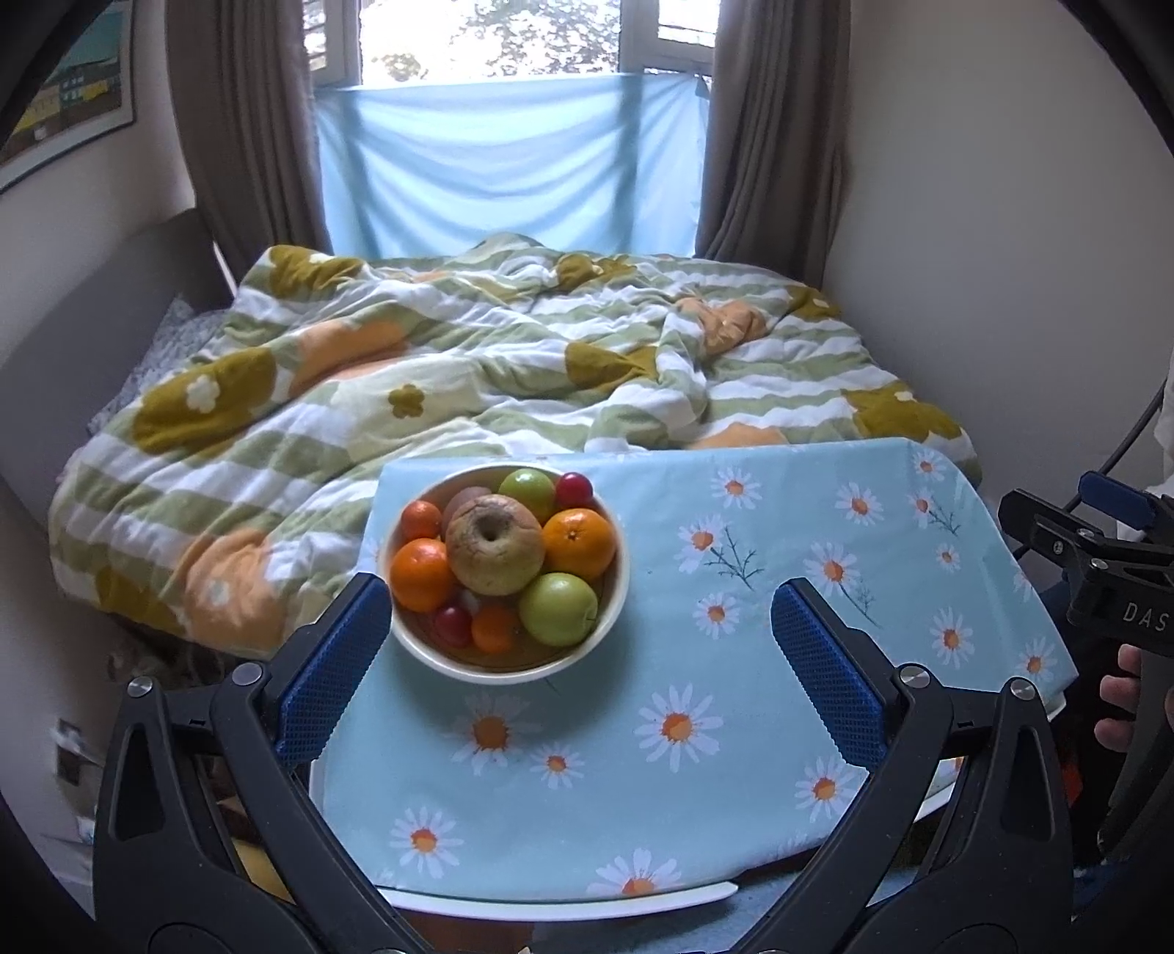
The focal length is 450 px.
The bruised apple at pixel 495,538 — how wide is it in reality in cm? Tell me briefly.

The bruised apple at pixel 495,538: about 6.5 cm.

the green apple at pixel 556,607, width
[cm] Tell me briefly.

5.5 cm wide.

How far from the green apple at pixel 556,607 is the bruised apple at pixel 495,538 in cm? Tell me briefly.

My estimate is 6.3 cm.

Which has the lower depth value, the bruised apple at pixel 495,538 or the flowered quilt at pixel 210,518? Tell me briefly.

Going with the bruised apple.

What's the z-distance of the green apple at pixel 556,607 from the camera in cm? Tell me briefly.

Somewhere near 28.8 cm.

